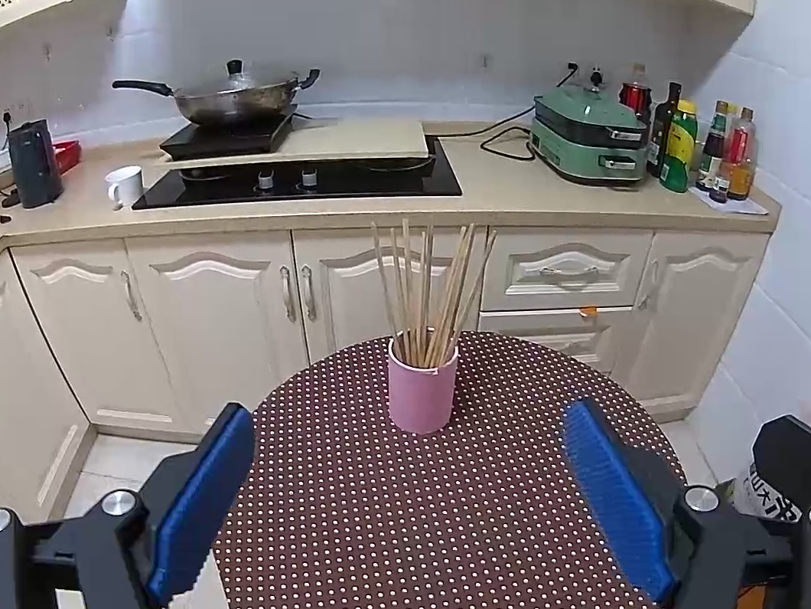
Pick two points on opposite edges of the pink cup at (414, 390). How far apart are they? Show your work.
Physical size ≈ 7.7 cm
Opposite edges: (388, 391), (453, 389)
Size in pixels = √((453 - 388)² + (391 - 389)²) = 65 px
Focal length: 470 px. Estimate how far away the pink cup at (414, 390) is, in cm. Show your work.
Depth = focal length · physical size / size in pixels = 470 · 7.7 / 65 = 55.7 cm
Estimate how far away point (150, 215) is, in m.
0.902
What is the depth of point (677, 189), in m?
1.068
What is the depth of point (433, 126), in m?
1.355
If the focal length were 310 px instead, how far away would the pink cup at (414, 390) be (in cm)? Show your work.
Depth = focal length · physical size / size in pixels = 310 · 7.7 / 65 = 36.7 cm
